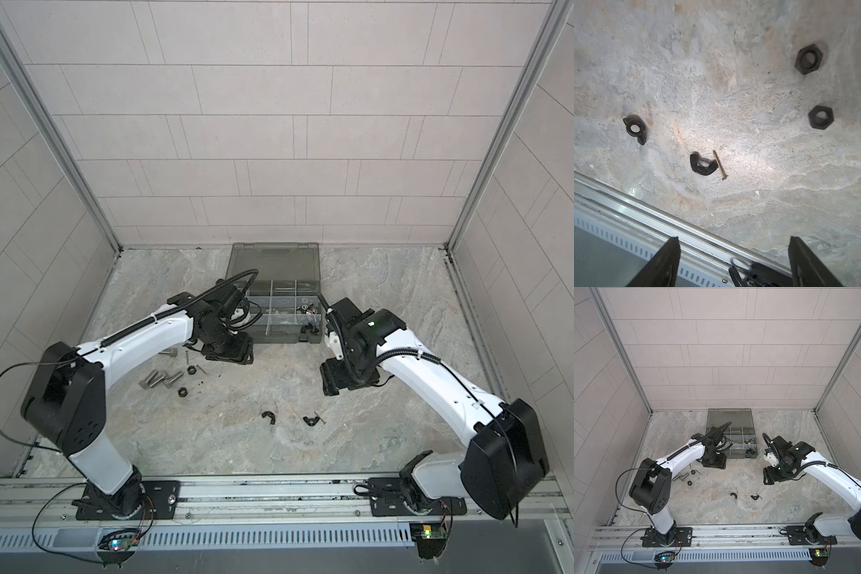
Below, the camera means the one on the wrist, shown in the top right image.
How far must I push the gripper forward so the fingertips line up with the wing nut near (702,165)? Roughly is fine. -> About 13 cm.
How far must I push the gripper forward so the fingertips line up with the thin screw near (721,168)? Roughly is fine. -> About 12 cm.
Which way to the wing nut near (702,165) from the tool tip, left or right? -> Left.
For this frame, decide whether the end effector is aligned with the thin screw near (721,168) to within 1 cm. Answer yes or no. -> No.
